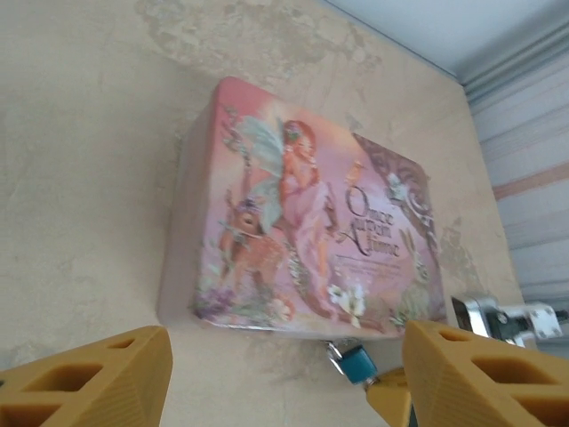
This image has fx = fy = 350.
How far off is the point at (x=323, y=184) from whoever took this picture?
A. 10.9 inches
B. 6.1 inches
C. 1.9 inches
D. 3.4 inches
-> A
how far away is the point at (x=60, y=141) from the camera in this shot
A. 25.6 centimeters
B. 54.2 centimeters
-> A
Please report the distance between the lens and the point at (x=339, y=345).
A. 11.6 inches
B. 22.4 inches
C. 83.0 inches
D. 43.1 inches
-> A
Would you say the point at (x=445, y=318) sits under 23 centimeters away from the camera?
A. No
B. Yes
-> A
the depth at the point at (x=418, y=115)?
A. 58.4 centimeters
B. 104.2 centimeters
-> A
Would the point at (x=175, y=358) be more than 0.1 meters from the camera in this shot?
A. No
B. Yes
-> B
